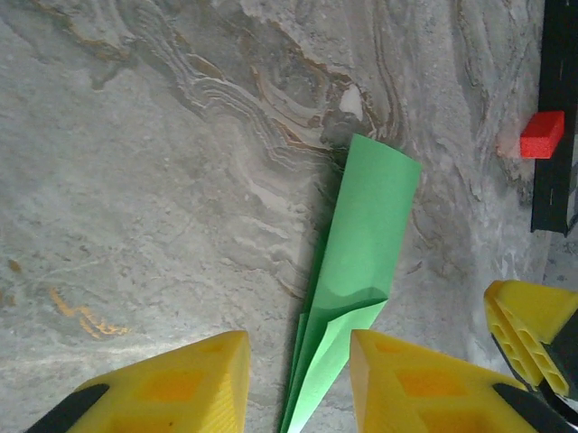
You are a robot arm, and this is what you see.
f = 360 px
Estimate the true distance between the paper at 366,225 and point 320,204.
0.031 metres
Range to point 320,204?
0.199 metres
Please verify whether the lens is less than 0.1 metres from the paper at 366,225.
No
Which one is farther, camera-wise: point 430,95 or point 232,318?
Point 430,95
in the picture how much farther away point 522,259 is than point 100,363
0.370 metres
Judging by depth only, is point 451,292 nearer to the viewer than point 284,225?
No
